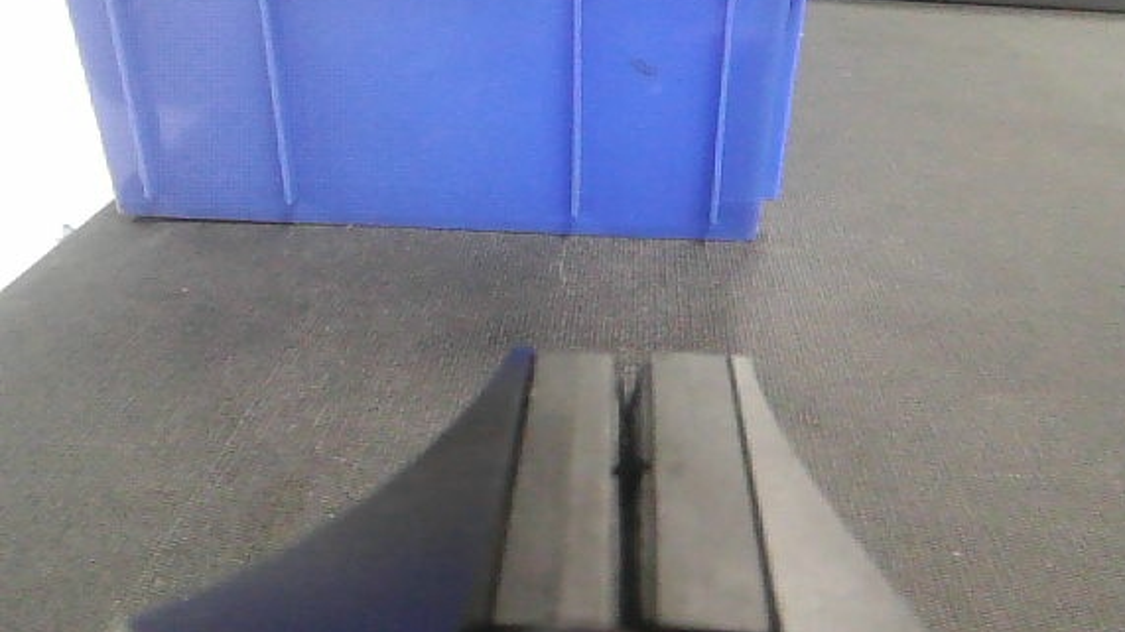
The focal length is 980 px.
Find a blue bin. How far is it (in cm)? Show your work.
Position in the image: (436, 40)
Edge pixels: (67, 3), (803, 32)
Span in the image = sqrt((803 - 67)^2 + (32 - 3)^2) = 737 px
Physical span: about 31.8 cm
Distance = focal length * physical span / span in the image = 980 * 31.8 / 737 = 42.3 cm
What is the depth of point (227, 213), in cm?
46.9
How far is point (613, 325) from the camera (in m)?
0.40
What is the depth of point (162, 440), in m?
0.32
